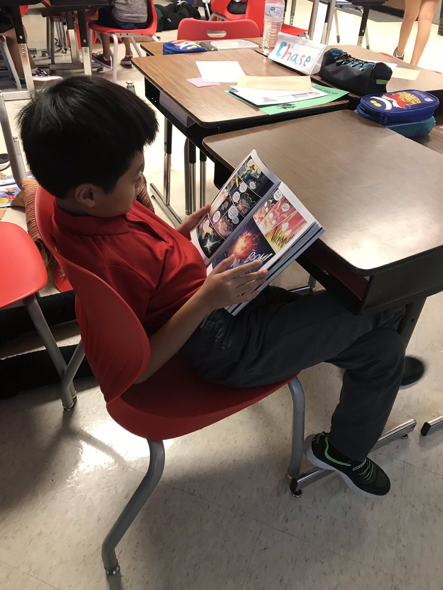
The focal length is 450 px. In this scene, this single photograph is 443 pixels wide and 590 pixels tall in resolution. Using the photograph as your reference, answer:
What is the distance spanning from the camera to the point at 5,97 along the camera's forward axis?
132 inches

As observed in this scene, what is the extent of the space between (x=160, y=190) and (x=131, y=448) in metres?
1.57

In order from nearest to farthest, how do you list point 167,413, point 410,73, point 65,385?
point 167,413 < point 65,385 < point 410,73

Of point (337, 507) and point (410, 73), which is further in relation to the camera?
point (410, 73)

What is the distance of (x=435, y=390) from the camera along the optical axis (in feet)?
4.98

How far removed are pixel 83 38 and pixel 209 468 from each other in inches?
136

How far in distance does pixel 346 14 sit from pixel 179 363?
7507mm

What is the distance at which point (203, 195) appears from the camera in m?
2.21

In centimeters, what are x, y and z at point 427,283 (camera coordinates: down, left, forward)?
(-2, -42, 92)

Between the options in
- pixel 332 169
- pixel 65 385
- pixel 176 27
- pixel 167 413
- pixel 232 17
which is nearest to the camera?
pixel 167 413

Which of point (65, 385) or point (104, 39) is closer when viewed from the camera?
point (65, 385)

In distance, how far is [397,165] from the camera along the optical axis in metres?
1.09

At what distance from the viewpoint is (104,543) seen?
1.01m

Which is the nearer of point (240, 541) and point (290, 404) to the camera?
point (240, 541)

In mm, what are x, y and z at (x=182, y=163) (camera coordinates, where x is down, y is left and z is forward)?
(-813, 242, 2773)

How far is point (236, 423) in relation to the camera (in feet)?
4.55

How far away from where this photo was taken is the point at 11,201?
2.29m

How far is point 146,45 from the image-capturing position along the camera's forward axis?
1954 mm

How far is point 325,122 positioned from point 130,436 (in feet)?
3.55

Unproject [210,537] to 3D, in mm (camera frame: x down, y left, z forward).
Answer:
(606, 28, 1120)

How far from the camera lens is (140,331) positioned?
0.68 m

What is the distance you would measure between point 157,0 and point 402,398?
714 centimetres

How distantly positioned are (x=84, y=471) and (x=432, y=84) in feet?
5.69
